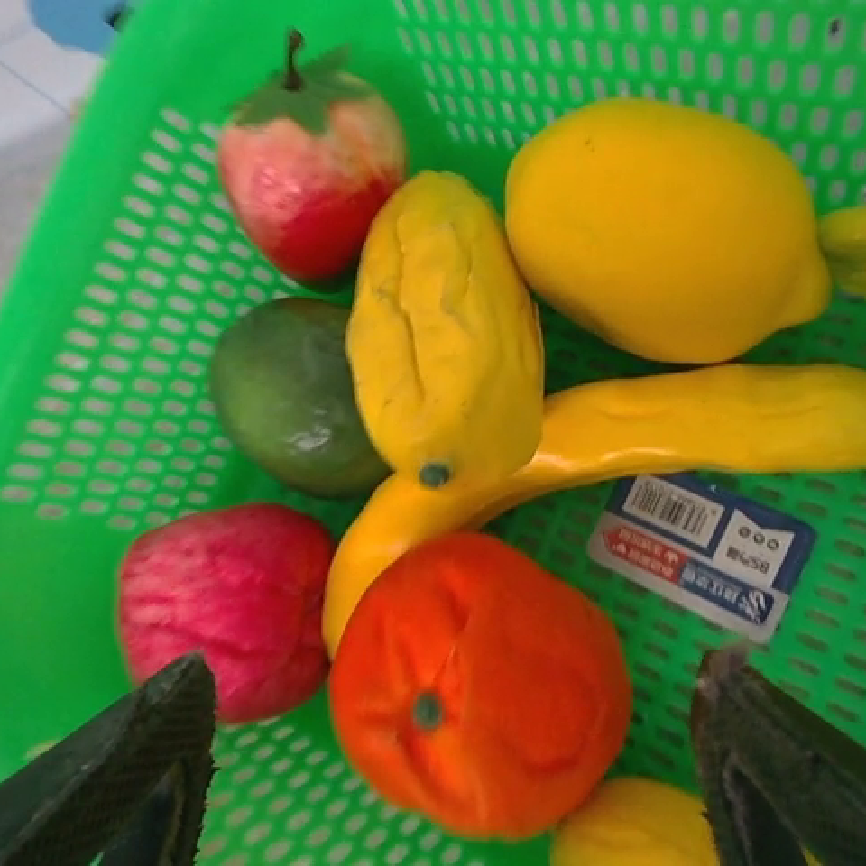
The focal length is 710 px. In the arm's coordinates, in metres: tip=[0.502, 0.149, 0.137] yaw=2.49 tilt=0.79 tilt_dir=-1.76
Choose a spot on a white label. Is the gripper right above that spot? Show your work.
White label: pixel (661, 504)
Going straight down, the gripper lands at: (586, 655)
Error right in the picture ≈ 0.013 m
Error up in the picture ≈ 0.039 m
Picture right, in the arm's axes = (cos(yaw), sin(yaw)) = (cos(2.49), sin(2.49)) = (-0.795, 0.606)
Picture up, in the arm's axes = (-sin(yaw), cos(yaw)) = (-0.606, -0.795)
Move = error right × picture right + error up × picture up = 0.013 × (-0.795, 0.606) + 0.039 × (-0.606, -0.795) = (-0.034, -0.023) m
Goal = tip + move = (0.502, 0.149) + (-0.034, -0.023) = (0.468, 0.126) m
Distance to move = √((-0.034)² + (-0.023)²) = 0.041 m
Lined up (within 0.02 m)? 0.041 ≥ 0.02, so no
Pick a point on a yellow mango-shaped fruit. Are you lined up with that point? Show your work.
Yellow mango-shaped fruit: pixel (661, 224)
Going straight down, the gripper lands at: (586, 655)
Error right in the picture ≈ 0.026 m
Error up in the picture ≈ 0.094 m
Picture right, in the arm's axes = (cos(yaw), sin(yaw)) = (cos(2.49), sin(2.49)) = (-0.795, 0.606)
Picture up, in the arm's axes = (-sin(yaw), cos(yaw)) = (-0.606, -0.795)
Move = error right × picture right + error up × picture up = 0.026 × (-0.795, 0.606) + 0.094 × (-0.606, -0.795) = (-0.078, -0.059) m
Goal = tip + move = (0.502, 0.149) + (-0.078, -0.059) = (0.424, 0.090) m
Distance to move = √((-0.078)² + (-0.059)²) = 0.098 m
Lined up (within 0.02 m)? 0.098 ≥ 0.02, so no
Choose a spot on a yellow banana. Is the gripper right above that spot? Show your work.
Yellow banana: pixel (733, 415)
Going straight down, the gripper lands at: (586, 655)
Error right in the picture ≈ 0.035 m
Error up in the picture ≈ 0.056 m
Picture right, in the arm's axes = (cos(yaw), sin(yaw)) = (cos(2.49), sin(2.49)) = (-0.795, 0.606)
Picture up, in the arm's axes = (-sin(yaw), cos(yaw)) = (-0.606, -0.795)
Move = error right × picture right + error up × picture up = 0.035 × (-0.795, 0.606) + 0.056 × (-0.606, -0.795) = (-0.062, -0.023) m
Goal = tip + move = (0.502, 0.149) + (-0.062, -0.023) = (0.440, 0.126) m
Distance to move = √((-0.062)² + (-0.023)²) = 0.066 m
Lined up (within 0.02 m)? 0.066 ≥ 0.02, so no
